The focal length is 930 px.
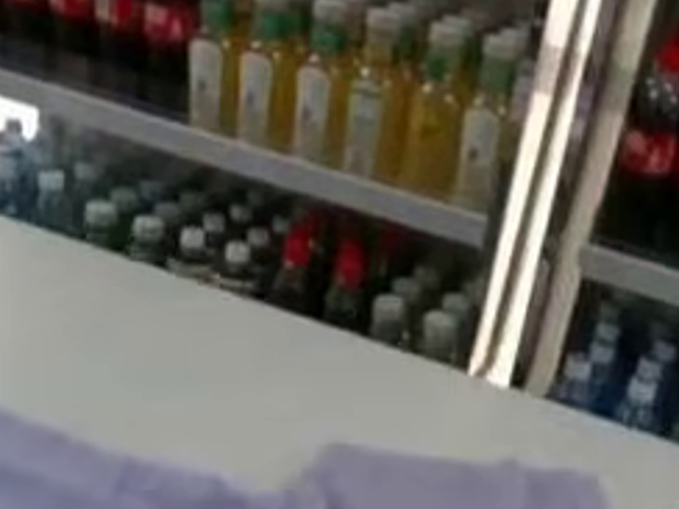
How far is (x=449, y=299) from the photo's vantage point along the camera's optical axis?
3.930ft

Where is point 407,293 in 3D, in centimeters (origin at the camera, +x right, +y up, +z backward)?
(9.2, -5.1, -121.2)

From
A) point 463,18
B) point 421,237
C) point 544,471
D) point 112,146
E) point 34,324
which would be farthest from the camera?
point 112,146

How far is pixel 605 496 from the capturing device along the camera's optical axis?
45.3cm

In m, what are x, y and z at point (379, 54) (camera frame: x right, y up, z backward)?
(0.052, 0.232, -1.106)

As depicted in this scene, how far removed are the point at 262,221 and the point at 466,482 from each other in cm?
95.5

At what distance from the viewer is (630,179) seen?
1001 millimetres

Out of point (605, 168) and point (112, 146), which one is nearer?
point (605, 168)

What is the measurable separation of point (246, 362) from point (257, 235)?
770 millimetres

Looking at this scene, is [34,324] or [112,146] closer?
[34,324]

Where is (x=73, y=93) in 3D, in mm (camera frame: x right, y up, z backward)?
(-327, 201, -1261)

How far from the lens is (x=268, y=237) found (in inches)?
51.27

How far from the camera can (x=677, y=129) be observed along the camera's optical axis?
38.63 inches

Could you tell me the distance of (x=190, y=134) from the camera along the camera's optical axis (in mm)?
1201

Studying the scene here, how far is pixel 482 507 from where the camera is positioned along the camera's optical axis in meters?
0.435

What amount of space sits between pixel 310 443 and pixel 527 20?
87.8 centimetres

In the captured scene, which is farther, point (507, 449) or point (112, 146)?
point (112, 146)

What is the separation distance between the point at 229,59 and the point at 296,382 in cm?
73.4

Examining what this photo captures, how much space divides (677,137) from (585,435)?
0.581 meters

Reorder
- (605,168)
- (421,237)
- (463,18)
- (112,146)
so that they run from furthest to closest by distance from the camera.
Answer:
(112,146)
(421,237)
(463,18)
(605,168)

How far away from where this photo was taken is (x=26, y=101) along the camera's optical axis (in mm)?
1315

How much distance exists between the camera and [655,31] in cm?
111.9

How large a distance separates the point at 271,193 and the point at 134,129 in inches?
10.38
